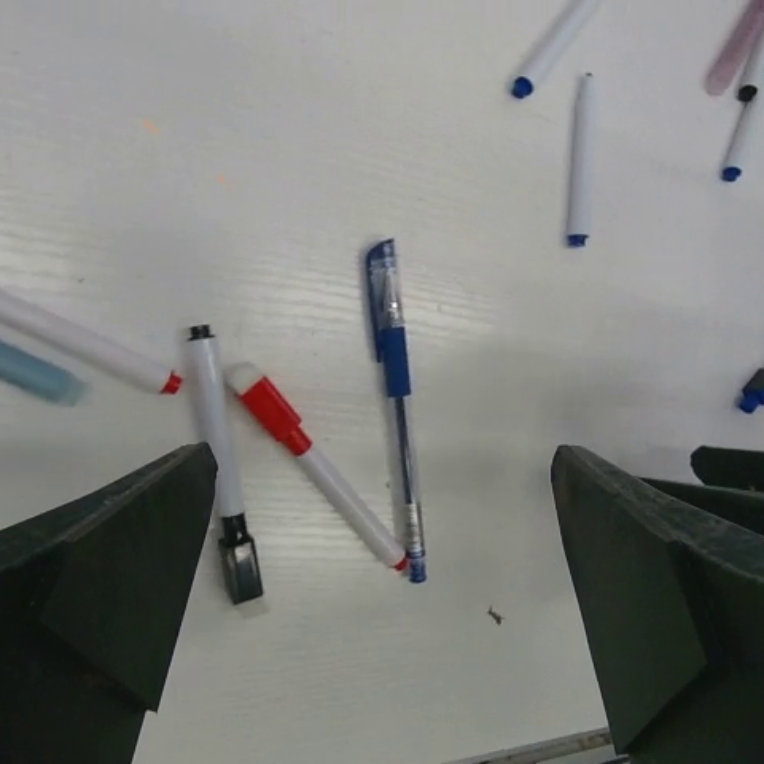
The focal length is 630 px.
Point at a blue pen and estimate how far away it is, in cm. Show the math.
Position in the image: (382, 274)
Endpoints: (377, 245), (420, 581)
Span in the image = sqrt((420 - 377)^2 + (581 - 245)^2) = 339 px
Physical span: about 14.6 cm
Distance = focal length * physical span / span in the image = 630 * 14.6 / 339 = 27.1 cm
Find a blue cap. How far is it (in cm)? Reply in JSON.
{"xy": [521, 88], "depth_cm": 28.3}
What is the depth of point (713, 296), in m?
0.365
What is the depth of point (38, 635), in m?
0.081
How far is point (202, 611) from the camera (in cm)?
23.5
